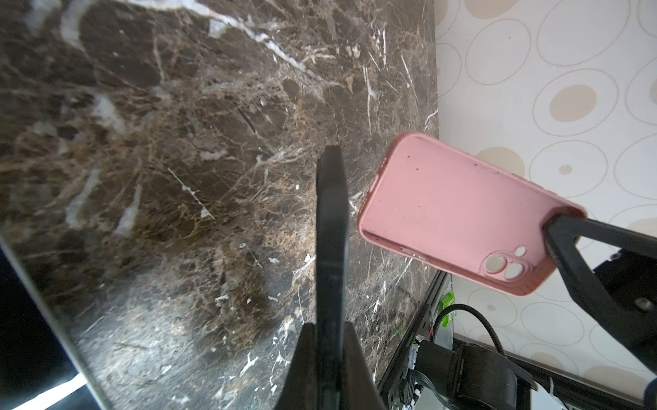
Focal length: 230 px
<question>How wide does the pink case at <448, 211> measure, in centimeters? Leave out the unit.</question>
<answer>7.5</answer>
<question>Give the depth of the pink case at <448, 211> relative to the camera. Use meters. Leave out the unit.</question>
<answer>0.159</answer>
